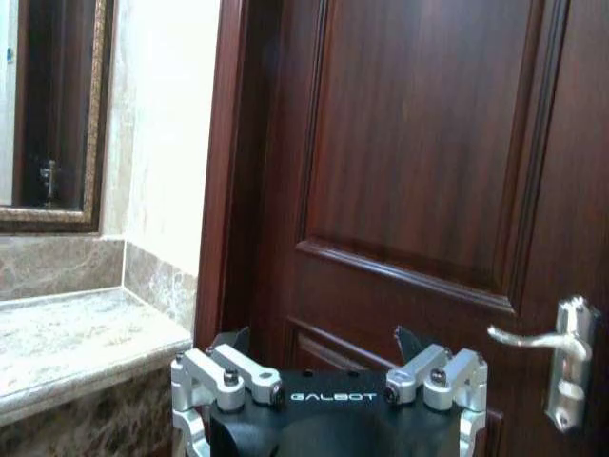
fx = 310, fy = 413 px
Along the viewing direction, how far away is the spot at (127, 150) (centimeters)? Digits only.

93.3

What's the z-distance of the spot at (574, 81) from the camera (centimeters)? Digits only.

44.7

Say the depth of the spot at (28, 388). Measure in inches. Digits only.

20.0

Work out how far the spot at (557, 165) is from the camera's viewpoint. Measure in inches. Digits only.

17.9

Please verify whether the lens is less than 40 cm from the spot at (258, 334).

no

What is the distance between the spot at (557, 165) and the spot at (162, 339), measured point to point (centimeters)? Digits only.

79.9

